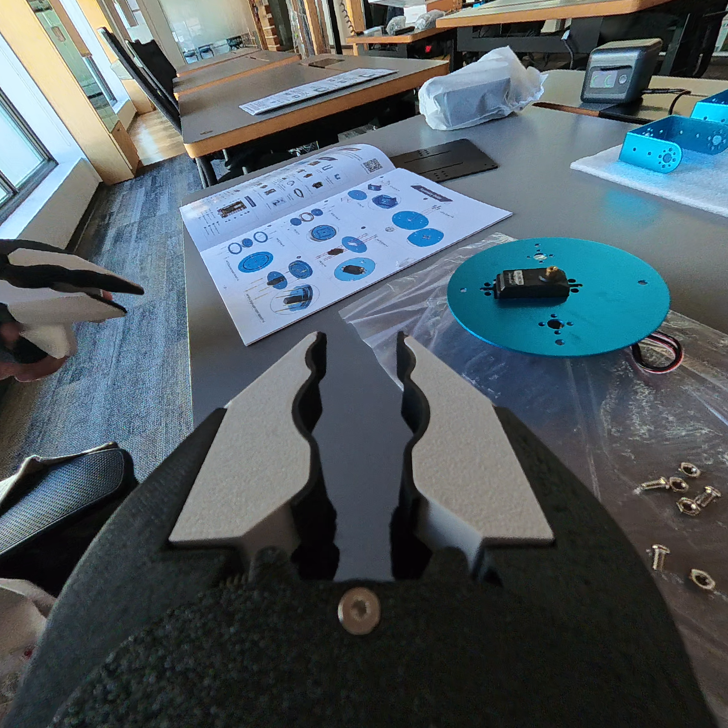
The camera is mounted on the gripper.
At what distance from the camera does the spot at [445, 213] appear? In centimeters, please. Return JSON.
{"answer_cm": 37.4}

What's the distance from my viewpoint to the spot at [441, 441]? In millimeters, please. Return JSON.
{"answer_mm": 83}

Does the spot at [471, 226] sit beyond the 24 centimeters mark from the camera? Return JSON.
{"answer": true}

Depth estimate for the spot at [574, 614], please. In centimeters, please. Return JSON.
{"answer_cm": 5.1}

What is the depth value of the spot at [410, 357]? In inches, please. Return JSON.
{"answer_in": 4.6}

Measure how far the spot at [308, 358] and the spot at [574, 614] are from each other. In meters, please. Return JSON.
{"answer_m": 0.091}

